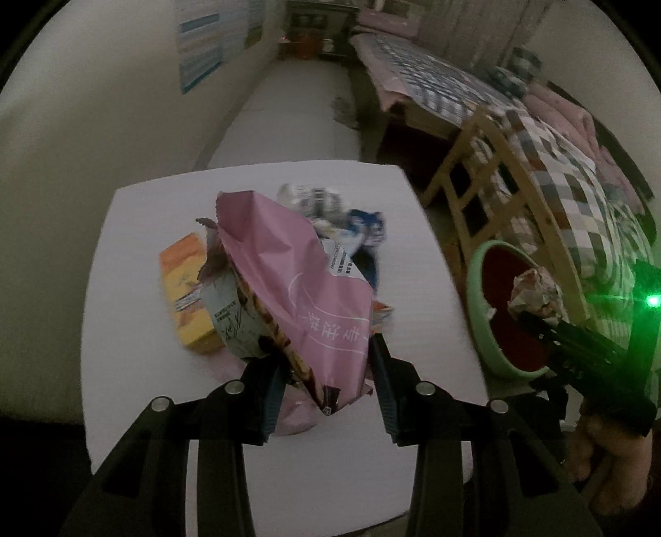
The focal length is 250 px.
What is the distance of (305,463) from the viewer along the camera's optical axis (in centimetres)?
21.4

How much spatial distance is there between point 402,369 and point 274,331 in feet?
0.16

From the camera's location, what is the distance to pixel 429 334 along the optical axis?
12.03 inches

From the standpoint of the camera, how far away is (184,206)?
326 millimetres

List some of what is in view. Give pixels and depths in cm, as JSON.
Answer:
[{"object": "counter", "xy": [132, 289], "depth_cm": 25.8}, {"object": "pink snack bag", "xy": [298, 289], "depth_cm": 9.6}]

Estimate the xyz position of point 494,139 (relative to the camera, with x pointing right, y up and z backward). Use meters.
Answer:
(0.489, 0.415, -0.561)

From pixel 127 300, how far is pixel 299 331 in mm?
297

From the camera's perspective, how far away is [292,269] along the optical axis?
96mm

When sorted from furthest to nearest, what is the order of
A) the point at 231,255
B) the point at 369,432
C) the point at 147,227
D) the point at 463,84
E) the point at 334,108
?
the point at 334,108 > the point at 463,84 > the point at 147,227 > the point at 369,432 > the point at 231,255

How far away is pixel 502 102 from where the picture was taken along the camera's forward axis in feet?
3.57

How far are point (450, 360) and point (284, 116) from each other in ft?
4.82

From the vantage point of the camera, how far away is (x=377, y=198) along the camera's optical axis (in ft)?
1.30

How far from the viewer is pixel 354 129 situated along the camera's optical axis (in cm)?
127.2

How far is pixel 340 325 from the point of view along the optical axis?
4.21 inches

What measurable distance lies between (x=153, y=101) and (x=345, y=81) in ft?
5.92

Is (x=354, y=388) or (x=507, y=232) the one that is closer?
(x=354, y=388)

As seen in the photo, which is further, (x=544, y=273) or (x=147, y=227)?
(x=147, y=227)

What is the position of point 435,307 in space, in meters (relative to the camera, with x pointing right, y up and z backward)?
(0.142, -0.040, -0.325)
